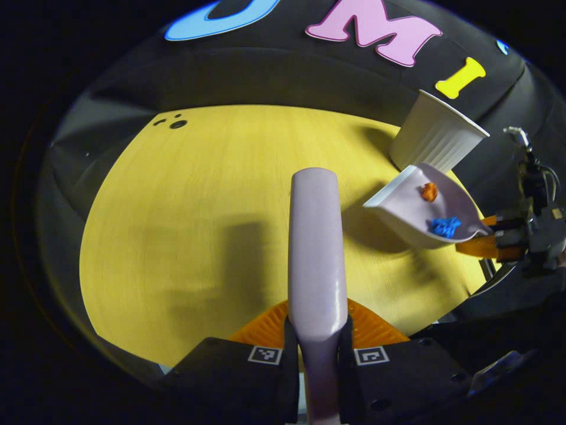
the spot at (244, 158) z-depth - 40 cm
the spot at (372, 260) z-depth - 29 cm
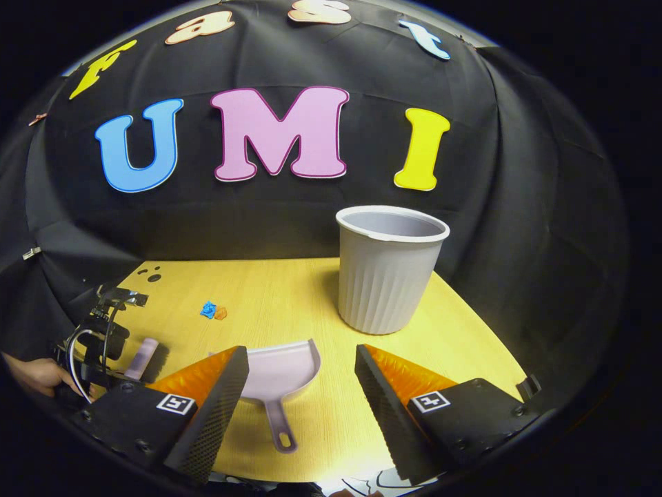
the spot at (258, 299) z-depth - 53 cm
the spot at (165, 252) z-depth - 61 cm
